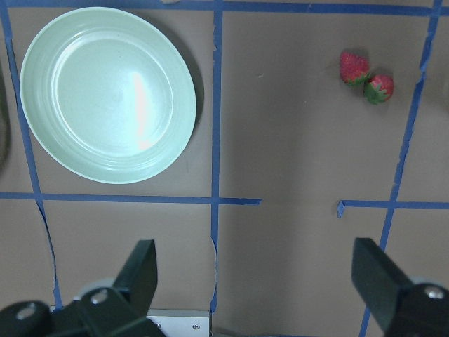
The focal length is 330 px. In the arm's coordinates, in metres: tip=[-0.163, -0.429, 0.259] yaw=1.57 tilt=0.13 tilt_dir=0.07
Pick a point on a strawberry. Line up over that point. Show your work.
Strawberry: at (354, 66)
Going straight down, the gripper lands at: (241, 128)
Offset right in the image ≈ 0.123 m
Offset up in the image ≈ 0.073 m
Image right, in the arm's axes = (cos(yaw), sin(yaw)) = (cos(1.57), sin(1.57)) = (0.001, 1.000)
Image up, in the arm's axes = (-sin(yaw), cos(yaw)) = (-1.000, 0.001)
Move = offset right * image right + offset up * image up = 0.123 * (0.001, 1.000) + 0.073 * (-1.000, 0.001) = (-0.073, 0.123) m
Target = tip + move = (-0.163, -0.429) + (-0.073, 0.123) = (-0.236, -0.306) m
Length of the move = sqrt((-0.073)^2 + 0.123^2) = 0.143 m
Lined up before moving (within 0.02 m)? 0.143 >= 0.02, so no
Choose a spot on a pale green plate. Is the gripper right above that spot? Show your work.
Pale green plate: at (108, 94)
Going straight down, the gripper lands at: (241, 128)
Offset right in the image ≈ -0.157 m
Offset up in the image ≈ 0.047 m
Image right, in the arm's axes = (cos(yaw), sin(yaw)) = (cos(1.57), sin(1.57)) = (0.001, 1.000)
Image up, in the arm's axes = (-sin(yaw), cos(yaw)) = (-1.000, 0.001)
Move = offset right * image right + offset up * image up = -0.157 * (0.001, 1.000) + 0.047 * (-1.000, 0.001) = (-0.047, -0.157) m
Target = tip + move = (-0.163, -0.429) + (-0.047, -0.157) = (-0.210, -0.586) m
Length of the move = sqrt((-0.047)^2 + (-0.157)^2) = 0.164 m
Lined up (within 0.02 m)? 0.164 >= 0.02, so no
